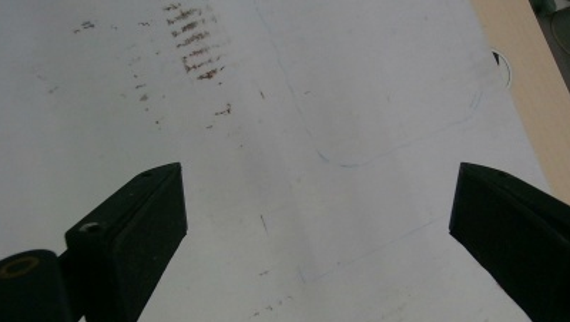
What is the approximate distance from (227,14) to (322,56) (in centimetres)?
9.0

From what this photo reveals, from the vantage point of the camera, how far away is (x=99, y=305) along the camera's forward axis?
2.57 inches

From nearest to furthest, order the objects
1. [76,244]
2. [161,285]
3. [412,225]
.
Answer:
[76,244] → [161,285] → [412,225]

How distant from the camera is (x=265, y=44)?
0.876 feet

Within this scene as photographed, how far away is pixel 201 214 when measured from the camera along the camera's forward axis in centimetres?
24.6

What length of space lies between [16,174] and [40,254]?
22.7 centimetres

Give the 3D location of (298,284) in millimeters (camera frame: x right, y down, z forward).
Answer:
(11, 100, 251)

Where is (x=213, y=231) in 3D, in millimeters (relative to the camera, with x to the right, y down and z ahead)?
(-57, 56, 246)

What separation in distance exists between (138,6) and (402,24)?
0.23m

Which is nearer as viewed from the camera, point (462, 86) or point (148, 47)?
point (148, 47)

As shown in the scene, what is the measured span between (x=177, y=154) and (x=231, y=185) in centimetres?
5.0

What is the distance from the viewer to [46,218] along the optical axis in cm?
23.2

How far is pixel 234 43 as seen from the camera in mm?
264

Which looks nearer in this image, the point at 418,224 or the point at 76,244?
the point at 76,244

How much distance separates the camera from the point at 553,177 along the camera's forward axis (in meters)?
0.30

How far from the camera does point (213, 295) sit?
0.24 meters

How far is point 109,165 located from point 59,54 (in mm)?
98

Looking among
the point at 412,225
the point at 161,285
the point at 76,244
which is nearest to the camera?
the point at 76,244

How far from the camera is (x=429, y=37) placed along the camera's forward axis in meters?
0.29

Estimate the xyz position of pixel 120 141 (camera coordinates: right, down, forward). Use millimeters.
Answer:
(-129, -15, 244)

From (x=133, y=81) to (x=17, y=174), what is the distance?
0.11 meters

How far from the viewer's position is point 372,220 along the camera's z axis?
0.26 m

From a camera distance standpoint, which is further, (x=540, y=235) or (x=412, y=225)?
(x=412, y=225)
